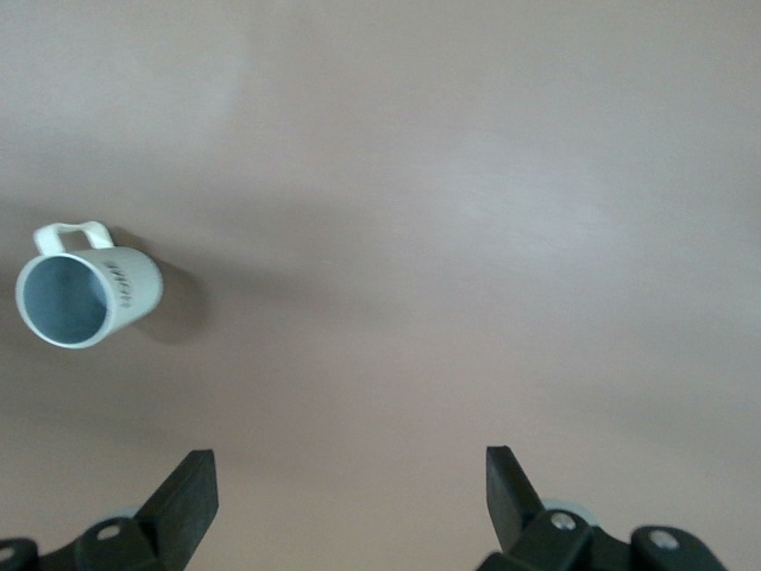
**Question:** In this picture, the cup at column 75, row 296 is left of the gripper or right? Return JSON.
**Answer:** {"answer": "left"}

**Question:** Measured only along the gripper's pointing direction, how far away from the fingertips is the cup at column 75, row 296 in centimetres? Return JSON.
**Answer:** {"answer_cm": 27.9}

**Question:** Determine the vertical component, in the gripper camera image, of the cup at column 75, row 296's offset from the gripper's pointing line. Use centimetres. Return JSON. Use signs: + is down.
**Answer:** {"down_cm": -1.9}

